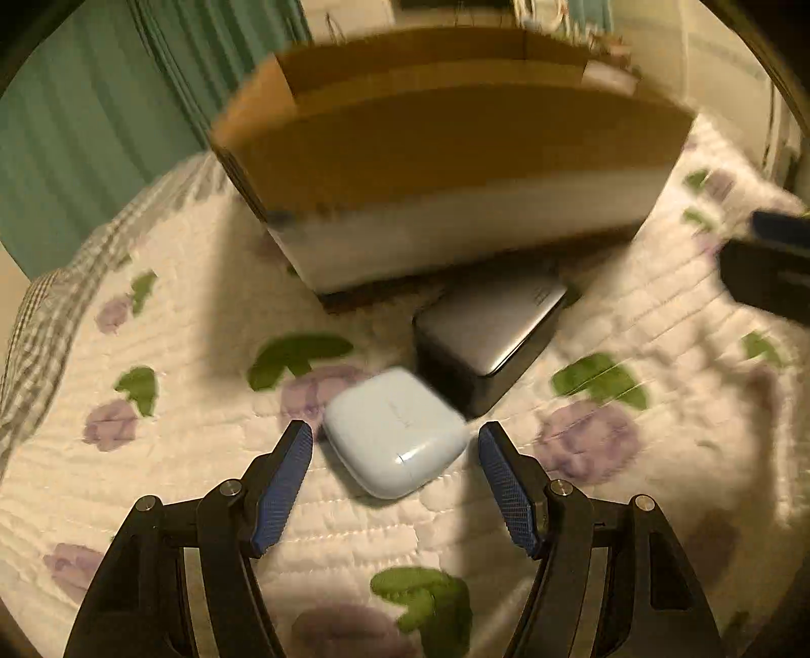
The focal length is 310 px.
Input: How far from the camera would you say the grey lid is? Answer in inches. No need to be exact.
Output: Estimated at 4 inches.
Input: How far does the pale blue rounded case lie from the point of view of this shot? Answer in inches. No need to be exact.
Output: 4 inches from the camera.
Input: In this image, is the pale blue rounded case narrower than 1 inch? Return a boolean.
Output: False
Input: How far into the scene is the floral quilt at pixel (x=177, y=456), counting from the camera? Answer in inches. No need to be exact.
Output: 5 inches or so.
